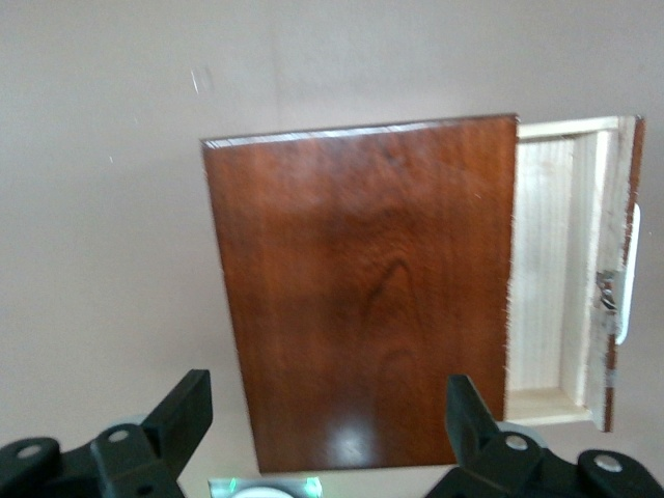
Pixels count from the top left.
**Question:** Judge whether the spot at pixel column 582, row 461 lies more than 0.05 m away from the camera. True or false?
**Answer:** True

